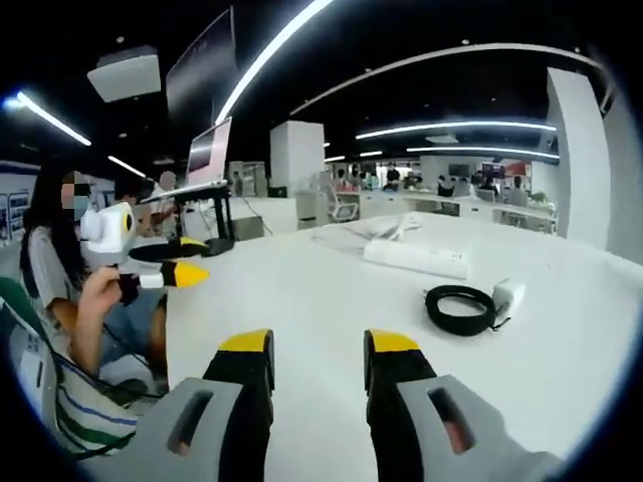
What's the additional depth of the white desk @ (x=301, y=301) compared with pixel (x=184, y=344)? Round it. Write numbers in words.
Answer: ten centimetres
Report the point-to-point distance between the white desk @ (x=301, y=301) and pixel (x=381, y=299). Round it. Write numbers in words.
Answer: eleven centimetres
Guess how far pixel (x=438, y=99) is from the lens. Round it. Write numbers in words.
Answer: two hundred seventy-seven centimetres
